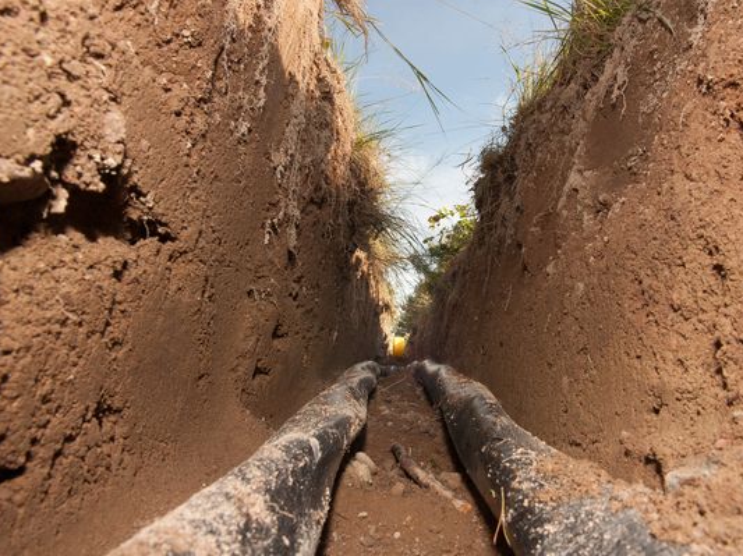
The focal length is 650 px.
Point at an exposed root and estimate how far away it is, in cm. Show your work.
Location: (425, 478)
Edge pixels: (391, 449), (469, 512)
Apparent size = √((469 - 391)² + (512 - 449)²) = 100 px
Real size ≈ 8.0 cm
Depth = focal length · real size / apparent size = 650 · 8.0 / 100 = 52.0 cm
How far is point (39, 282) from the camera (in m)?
0.284
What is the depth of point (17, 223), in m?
0.280
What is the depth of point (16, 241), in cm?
27.9
